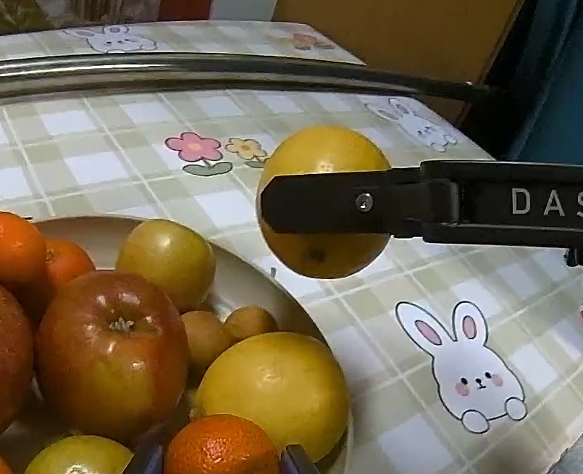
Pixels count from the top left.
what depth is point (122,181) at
Approx. 0.333 m.

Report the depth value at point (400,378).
Approx. 0.281 m.

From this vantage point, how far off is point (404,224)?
Approx. 0.146 m.

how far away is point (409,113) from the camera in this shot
Approx. 0.584 m.

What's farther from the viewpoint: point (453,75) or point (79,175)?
Point (453,75).

